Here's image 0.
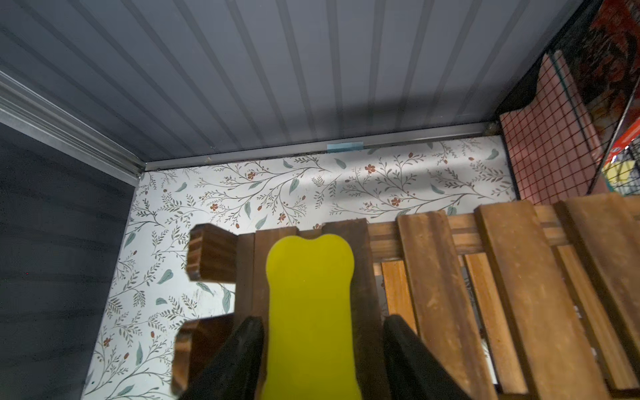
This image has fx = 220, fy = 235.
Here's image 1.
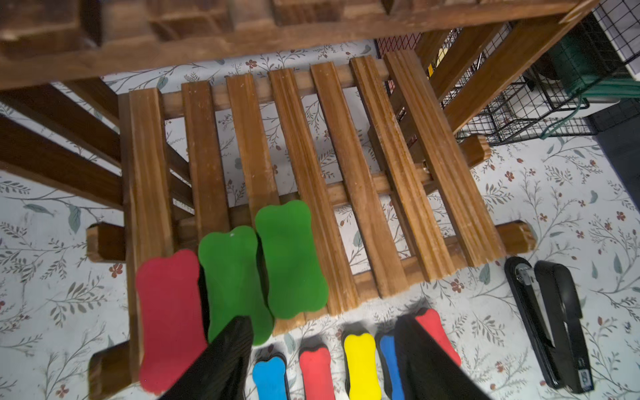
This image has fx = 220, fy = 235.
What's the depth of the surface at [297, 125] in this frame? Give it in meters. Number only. 0.198
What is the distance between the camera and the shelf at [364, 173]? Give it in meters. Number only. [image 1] 0.188
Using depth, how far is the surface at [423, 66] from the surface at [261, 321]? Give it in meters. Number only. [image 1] 0.258
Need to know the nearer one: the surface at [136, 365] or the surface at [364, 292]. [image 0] surface at [364, 292]
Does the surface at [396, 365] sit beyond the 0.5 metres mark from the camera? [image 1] no
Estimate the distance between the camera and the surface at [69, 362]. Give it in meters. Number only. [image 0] 0.396
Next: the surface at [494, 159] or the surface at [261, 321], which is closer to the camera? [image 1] surface at [261, 321]
